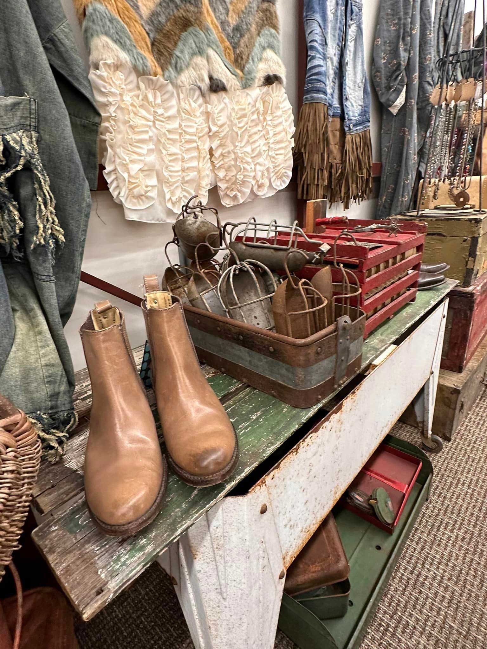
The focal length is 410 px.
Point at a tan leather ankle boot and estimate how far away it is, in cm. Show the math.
Position in the image: (119, 432)
Opposite edges: (105, 302), (130, 533)
Size in the image = √((130 - 105)² + (533 - 302)²) = 232 px
Real size ≈ 27.8 cm
Distance = focal length × real size / size in the image = 410 × 27.8 / 232 = 49.1 cm
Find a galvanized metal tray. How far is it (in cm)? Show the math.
Position in the image: (280, 355)
Opposite edges: (193, 342), (359, 365)
Size in the image = √((359 - 193)² + (365 - 342)²) = 168 px
Real size ≈ 25.1 cm
Distance = focal length × real size / size in the image = 410 × 25.1 / 168 = 61.3 cm
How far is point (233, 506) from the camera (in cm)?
50.4
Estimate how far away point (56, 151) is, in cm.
55.7
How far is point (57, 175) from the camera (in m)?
0.569
